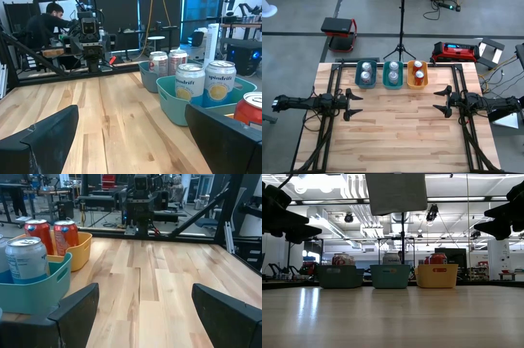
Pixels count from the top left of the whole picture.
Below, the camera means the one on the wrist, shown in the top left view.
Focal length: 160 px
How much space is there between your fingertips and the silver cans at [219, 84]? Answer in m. 0.332 m
